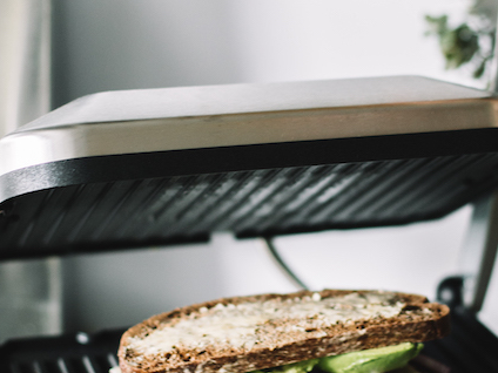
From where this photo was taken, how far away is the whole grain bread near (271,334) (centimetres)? 71.9
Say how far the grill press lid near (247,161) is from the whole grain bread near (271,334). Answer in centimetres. 10.4
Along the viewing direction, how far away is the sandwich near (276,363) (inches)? 27.6
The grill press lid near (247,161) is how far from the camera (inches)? 26.3
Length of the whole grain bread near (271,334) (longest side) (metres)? 0.176
